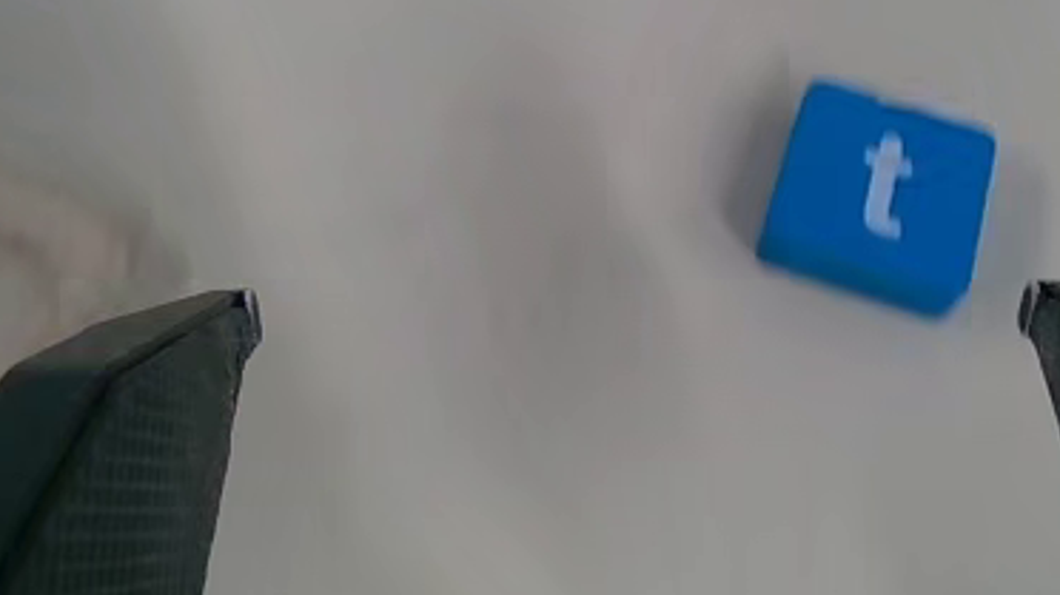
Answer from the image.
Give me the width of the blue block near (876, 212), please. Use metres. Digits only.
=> 0.031
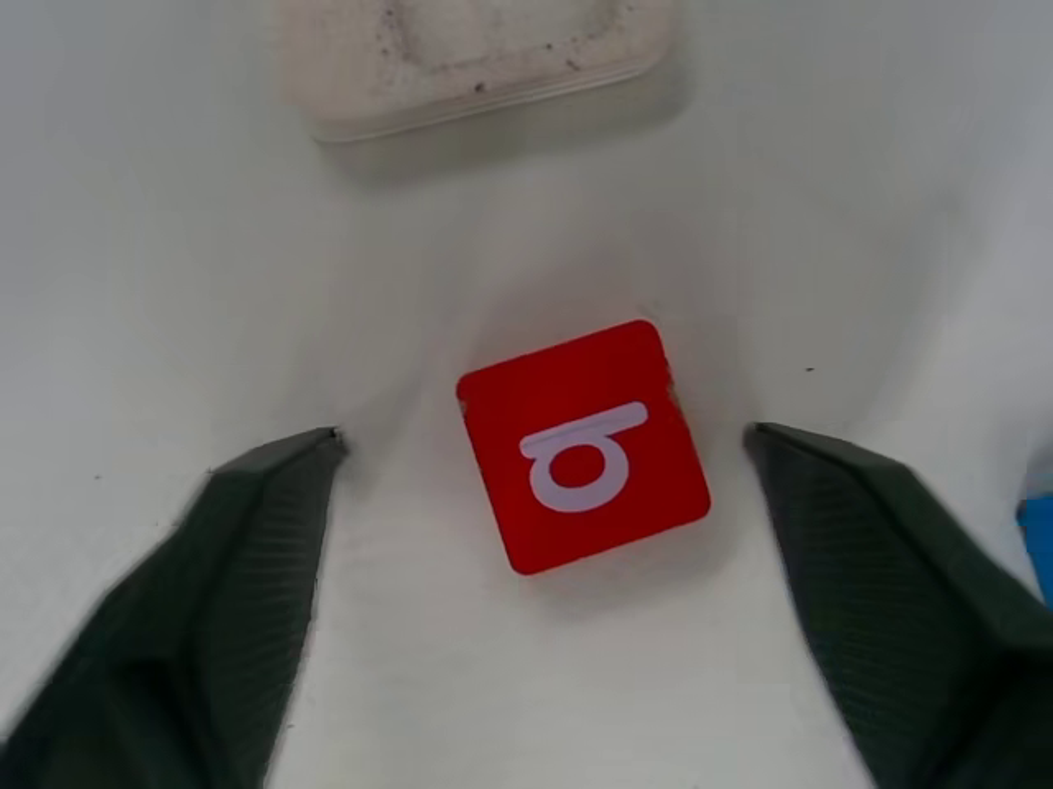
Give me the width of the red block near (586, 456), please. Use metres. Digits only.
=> 0.029
